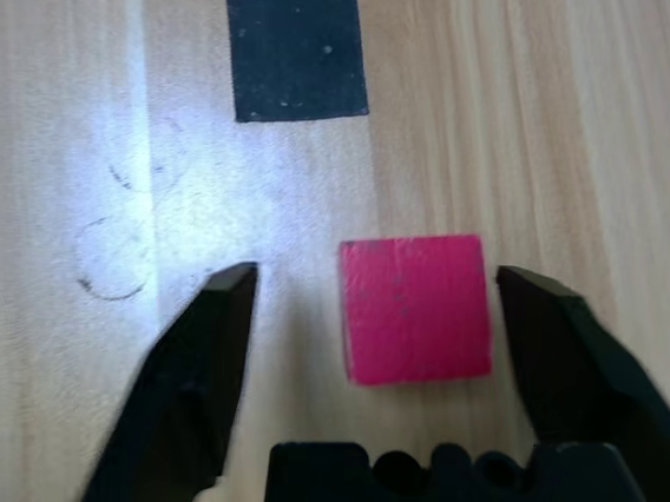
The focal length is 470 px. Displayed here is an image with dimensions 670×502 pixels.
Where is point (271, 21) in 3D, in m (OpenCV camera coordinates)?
(-0.024, -0.087, 0.176)

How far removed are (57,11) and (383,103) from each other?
0.418 feet

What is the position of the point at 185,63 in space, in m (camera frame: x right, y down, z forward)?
(-0.055, -0.070, 0.174)

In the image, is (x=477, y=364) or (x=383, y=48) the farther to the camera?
(x=383, y=48)

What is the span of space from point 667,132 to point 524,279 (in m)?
0.11

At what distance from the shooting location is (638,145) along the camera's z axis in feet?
0.57

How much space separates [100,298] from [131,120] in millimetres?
65

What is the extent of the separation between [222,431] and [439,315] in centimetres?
6.2

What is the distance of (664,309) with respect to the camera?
0.17 meters

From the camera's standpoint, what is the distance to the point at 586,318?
0.09 meters

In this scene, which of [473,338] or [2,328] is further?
[2,328]

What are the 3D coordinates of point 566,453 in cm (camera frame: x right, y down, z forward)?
(3.1, 2.7, 6.1)

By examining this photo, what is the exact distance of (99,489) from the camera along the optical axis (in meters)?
0.06

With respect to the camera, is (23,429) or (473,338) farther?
(23,429)

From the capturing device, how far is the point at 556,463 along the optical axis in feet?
0.20

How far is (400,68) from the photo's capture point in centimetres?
17.5

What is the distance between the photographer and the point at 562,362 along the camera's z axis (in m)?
0.10

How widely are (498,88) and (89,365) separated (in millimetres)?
178

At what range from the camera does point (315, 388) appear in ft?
0.52

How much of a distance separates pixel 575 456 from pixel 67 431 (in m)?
0.16

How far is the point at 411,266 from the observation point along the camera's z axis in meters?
0.12
